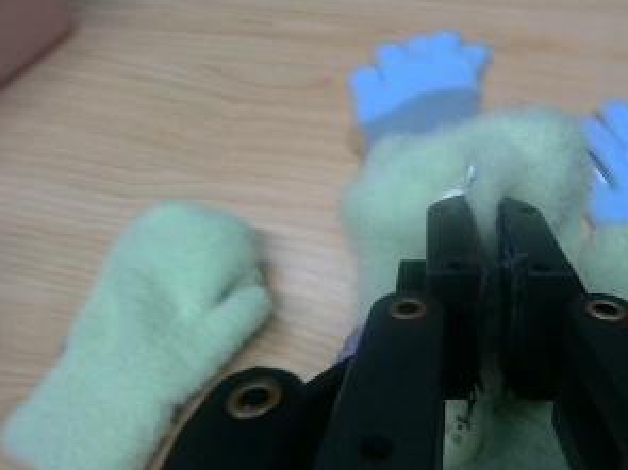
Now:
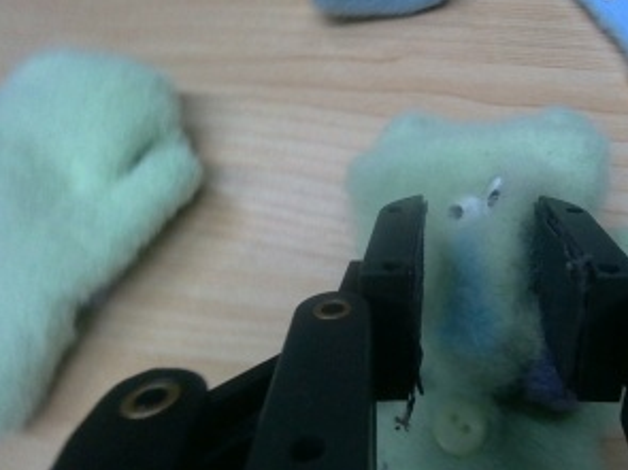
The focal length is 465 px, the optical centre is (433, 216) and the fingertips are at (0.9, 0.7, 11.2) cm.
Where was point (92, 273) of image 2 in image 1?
[190, 383]
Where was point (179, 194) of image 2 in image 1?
[253, 320]
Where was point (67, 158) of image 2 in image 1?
[178, 290]
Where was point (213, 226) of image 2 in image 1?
[275, 347]
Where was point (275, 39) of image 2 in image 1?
[331, 191]
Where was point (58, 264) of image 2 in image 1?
[168, 375]
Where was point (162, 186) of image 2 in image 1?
[242, 313]
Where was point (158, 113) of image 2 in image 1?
[244, 258]
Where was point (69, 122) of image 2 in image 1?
[182, 262]
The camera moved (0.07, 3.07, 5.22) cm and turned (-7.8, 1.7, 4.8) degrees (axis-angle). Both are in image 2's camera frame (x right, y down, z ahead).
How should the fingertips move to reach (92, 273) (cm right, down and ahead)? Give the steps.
Same point in image 1: (190, 383)
Lens distortion: small
With the camera's turn undone = (190, 383) rotated by (7.8, -1.7, -4.8) degrees = (195, 336)
Disparity in x = 195 − 92 = 103 px
Pixels from centre = 195 − 433 = -238 px
Depth = (focal length × move right − pixels from centre × move ahead) / disparity = (465 × 0.07 − (-238) × 5.22) / 103 = (32.55 − (-1242.36)) / 103 = 1274.91 / 103 = 12.4 cm
Right of the camera = (x − centre x) × depth / focal length = (92 − 433) × 12.4 / 465 = -9.1 cm
Down from the camera = (y − centre y) × depth / focal length = (273 − 216) × 12.4 / 465 = 1.5 cm
From the fingertips = (right, down, depth) − fingertips = (-9.1, 1.5, 12.4) − (0.9, 0.7, 11.2) = (-10.0, 0.8, 1.2) cm
Between the fingers? no
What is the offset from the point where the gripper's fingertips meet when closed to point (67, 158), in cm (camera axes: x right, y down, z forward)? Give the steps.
Same point in image 1: (178, 290)
Lens distortion: small
With the camera's turn undone = (178, 290) rotated by (7.8, -1.7, -4.8) degrees = (168, 248)
Disparity in x = 168 − 67 = 101 px
Pixels from centre = 168 − 433 = -265 px
Depth = (focal length × move right − pixels from centre × move ahead) / disparity = (465 × 0.07 − (-265) × 5.22) / 101 = (32.55 − (-1383.3)) / 101 = 1415.85 / 101 = 14.0 cm
Right of the camera ≈ -11.2 cm
Down from the camera ≈ -1.8 cm
From the fingertips = (right, down, depth) − fingertips = (-11.2, -1.8, 14.0) − (0.9, 0.7, 11.2) = (-12.1, -2.5, 2.8) cm
Between the fingers? no
